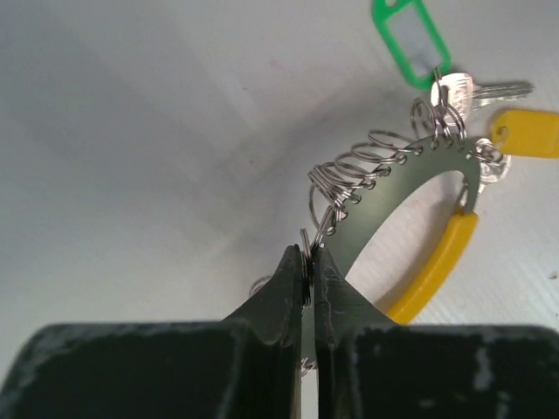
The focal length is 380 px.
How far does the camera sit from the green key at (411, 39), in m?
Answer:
0.165m
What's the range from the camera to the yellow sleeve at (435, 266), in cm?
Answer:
19.0cm
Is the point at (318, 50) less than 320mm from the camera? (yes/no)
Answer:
yes
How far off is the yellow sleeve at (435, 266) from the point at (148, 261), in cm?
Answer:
14.6cm
